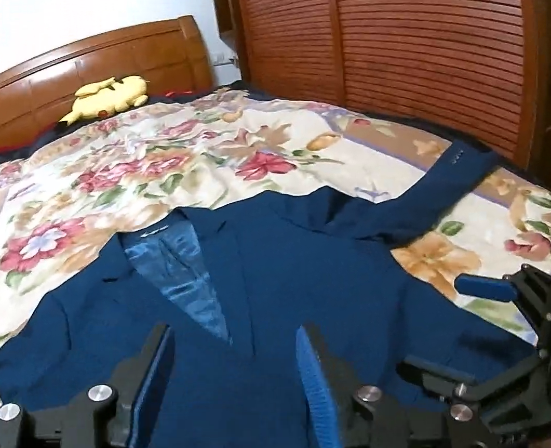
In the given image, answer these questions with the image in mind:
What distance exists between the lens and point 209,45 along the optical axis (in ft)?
5.724

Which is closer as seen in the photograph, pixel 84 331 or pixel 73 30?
pixel 84 331

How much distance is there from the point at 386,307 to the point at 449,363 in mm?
94

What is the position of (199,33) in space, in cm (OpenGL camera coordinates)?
(-41.1, 115.3, -164.2)

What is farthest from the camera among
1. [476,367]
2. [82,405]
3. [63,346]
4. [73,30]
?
[73,30]

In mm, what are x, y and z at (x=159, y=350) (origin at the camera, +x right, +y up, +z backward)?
(-37, -40, -93)

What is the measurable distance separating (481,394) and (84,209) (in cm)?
74.6

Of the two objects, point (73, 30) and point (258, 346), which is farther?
point (73, 30)

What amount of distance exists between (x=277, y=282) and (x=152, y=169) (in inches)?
21.56

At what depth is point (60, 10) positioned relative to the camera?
1.159 metres

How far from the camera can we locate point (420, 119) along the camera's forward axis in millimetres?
797

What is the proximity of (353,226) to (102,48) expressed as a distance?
1.677m

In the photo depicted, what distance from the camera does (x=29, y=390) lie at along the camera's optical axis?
22.5cm

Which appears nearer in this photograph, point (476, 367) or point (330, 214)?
point (476, 367)

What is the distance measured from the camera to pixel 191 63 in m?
1.651

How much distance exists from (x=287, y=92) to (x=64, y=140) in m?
1.016

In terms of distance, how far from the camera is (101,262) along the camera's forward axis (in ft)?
1.390

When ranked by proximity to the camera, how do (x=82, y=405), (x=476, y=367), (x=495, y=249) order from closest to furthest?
(x=82, y=405) → (x=476, y=367) → (x=495, y=249)

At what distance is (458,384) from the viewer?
0.131 m

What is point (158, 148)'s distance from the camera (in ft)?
2.974

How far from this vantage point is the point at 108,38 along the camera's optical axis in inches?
53.66

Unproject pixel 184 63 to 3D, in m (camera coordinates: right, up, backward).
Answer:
(-0.491, 0.934, -1.623)

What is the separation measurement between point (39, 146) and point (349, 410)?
157.5cm
